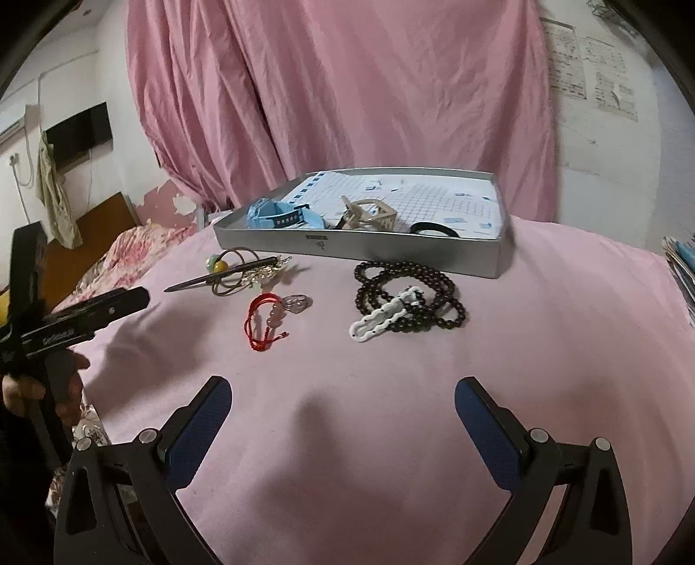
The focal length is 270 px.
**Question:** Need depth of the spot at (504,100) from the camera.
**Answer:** 18.0in.

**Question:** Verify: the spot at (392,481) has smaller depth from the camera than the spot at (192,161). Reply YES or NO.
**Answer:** YES.

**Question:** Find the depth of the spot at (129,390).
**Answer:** 6.5in.

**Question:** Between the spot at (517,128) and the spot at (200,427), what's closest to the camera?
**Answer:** The spot at (200,427).

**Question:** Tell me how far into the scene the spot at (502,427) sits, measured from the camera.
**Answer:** 2.6in.

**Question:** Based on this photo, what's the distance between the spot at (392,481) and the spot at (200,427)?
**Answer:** 3.3in.

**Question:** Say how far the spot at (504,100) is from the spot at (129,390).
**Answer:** 36.0in.

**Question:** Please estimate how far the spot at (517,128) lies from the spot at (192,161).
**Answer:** 51.9in.

